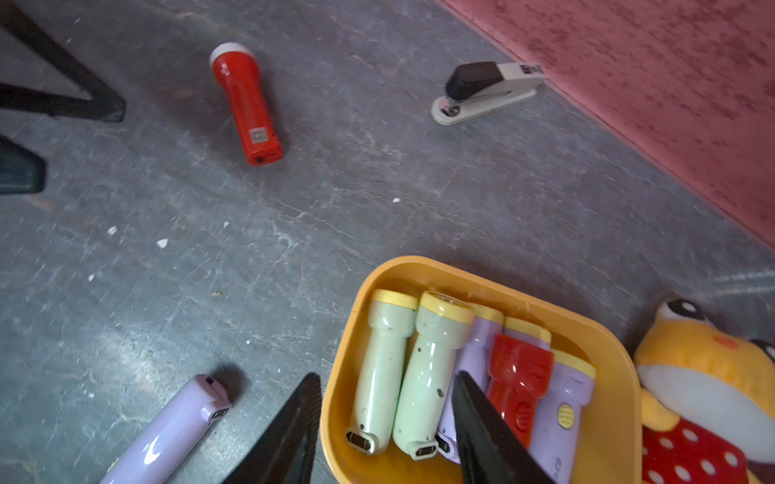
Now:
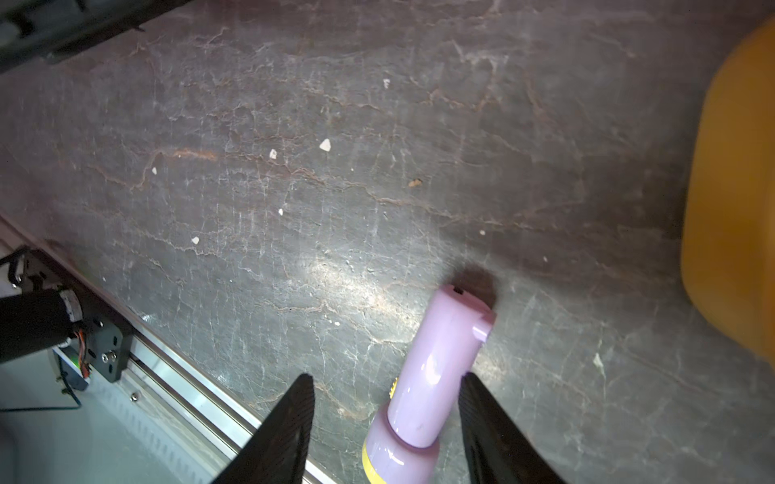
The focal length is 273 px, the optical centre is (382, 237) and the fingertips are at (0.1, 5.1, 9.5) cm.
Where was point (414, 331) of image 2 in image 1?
[160, 412]
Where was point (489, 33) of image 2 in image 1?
[292, 227]
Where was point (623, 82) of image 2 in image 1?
[343, 280]
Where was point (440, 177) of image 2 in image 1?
[234, 296]
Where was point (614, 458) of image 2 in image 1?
out of view
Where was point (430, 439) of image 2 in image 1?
out of view
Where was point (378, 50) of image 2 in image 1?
[229, 203]
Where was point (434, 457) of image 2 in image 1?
out of view
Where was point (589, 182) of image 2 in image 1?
[315, 328]
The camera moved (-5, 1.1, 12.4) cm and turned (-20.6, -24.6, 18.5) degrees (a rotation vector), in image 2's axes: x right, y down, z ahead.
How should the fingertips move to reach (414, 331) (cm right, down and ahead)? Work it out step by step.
Match in image 1: (160, 412)
Lens distortion: small, but non-square pixels can throw off triangulation
Depth by eye ≈ 19.5 cm
Right of the camera ≈ 2.3 cm
Down from the camera ≈ 6.3 cm
From the fingertips = (right, down, depth) − fingertips = (2.3, 6.3, 19.5) − (0.1, 5.1, 9.5) = (2.2, 1.2, 10.0) cm
Is that point where the fingertips would close? no
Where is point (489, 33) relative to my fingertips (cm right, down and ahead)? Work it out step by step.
Match in image 1: (292, 227)
Lens distortion: small, but non-square pixels can throw off triangulation
Depth by eye ≈ 16.2 cm
Right of the camera ≈ 6.4 cm
Down from the camera ≈ -11.3 cm
From the fingertips = (right, down, depth) − fingertips = (6.4, -11.3, 16.2) − (0.1, 5.1, 9.5) = (6.3, -16.4, 6.7) cm
Is that point where the fingertips would close? no
